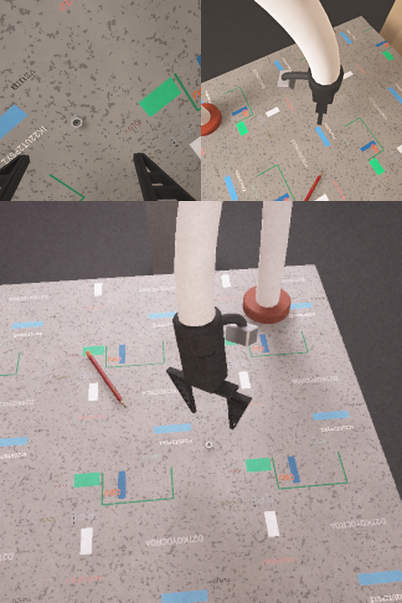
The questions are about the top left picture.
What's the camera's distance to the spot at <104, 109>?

around 6.8 inches

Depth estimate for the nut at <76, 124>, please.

around 6.7 inches

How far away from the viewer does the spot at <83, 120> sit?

around 6.8 inches

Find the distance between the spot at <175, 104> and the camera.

around 7.3 inches

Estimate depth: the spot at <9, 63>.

around 5.6 inches

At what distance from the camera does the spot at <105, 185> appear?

around 8.4 inches

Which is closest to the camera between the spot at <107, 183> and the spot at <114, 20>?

the spot at <114, 20>

